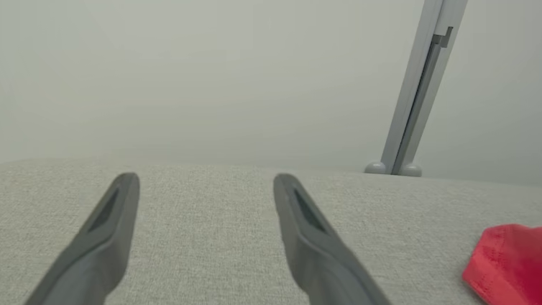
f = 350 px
depth of pixel x=331, y=35
=> around 0.635 m
depth of pixel x=166, y=289
=> around 0.236 m
depth of pixel x=359, y=228
=> around 0.326 m
depth of pixel x=400, y=35
=> around 0.642 m
depth of pixel x=406, y=125
=> around 0.726 m
